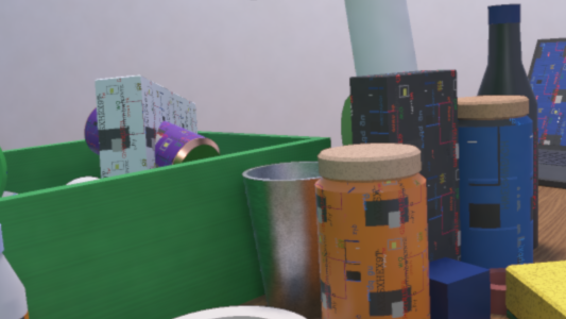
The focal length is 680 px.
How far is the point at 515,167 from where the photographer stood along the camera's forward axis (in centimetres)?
54.1

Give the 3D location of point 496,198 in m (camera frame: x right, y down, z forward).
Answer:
(0.173, 0.031, 0.543)

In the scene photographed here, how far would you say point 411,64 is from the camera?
2.104ft

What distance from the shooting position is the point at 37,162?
684mm

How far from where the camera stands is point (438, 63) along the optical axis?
280.0 cm

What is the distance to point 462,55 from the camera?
2762mm

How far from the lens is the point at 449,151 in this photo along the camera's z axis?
1.760ft

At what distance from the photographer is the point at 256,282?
0.561 metres

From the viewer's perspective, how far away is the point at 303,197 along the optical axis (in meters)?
0.483

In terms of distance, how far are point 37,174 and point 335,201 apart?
39.2 cm

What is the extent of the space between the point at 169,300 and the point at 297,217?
11.2cm

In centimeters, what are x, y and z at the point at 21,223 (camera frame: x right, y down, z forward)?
(-15.6, 3.9, 41.7)
